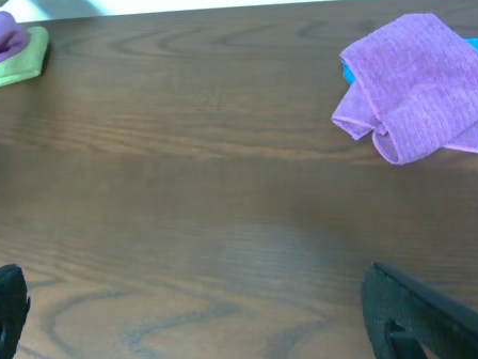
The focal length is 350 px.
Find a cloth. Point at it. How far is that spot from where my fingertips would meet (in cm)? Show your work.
Where the fingertips would meet: pixel (188, 292), depth ≈ 9.5 cm
Cloth: pixel (432, 97), depth ≈ 38.4 cm
Ahead = object depth − fingertip depth = 38.4 − 9.5 = 28.9 cm
Right of the fingertips ≈ 27.3 cm
Down from the fingertips ≈ -11.0 cm
Straight-line distance = √(ahead² + right² + down²) = √(28.9² + 27.3² + (-11.0)²) = 41.2 cm
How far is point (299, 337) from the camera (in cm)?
31.0
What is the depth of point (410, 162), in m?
0.387
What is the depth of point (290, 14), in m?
0.592
